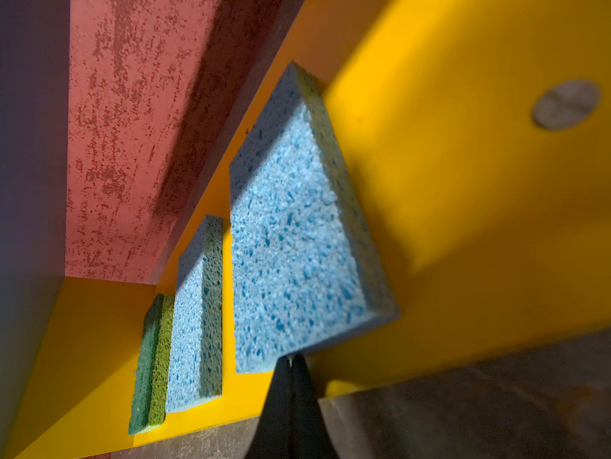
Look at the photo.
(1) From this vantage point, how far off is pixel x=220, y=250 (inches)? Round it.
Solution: 8 inches
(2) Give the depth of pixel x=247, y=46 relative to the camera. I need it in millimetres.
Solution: 278 millimetres
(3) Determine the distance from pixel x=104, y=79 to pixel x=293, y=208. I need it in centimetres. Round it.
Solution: 32 centimetres
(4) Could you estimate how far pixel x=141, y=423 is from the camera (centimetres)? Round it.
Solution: 21 centimetres
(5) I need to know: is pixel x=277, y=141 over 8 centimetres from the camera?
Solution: yep
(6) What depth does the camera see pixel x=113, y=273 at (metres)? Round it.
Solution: 0.61 metres
